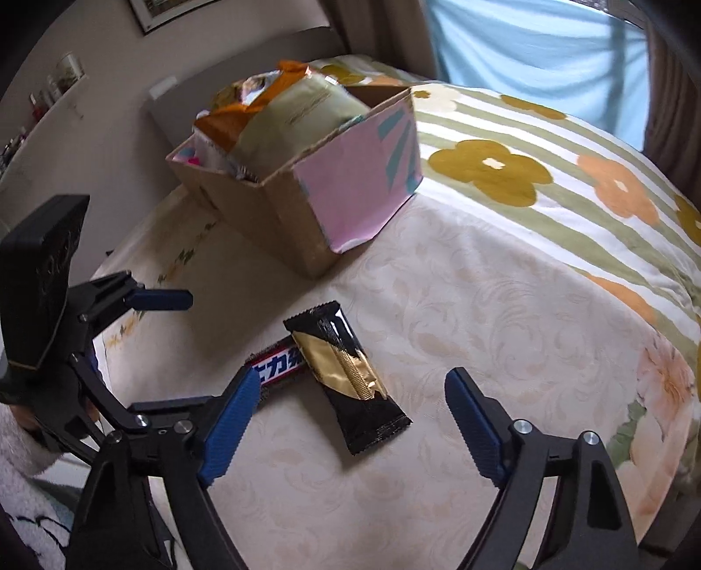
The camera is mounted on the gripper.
Q: Give a pixel on a cream damask cloth, and its distance along the optical axis in inches. (Use None if it's out of view.)
A: (503, 307), 6.8 inches
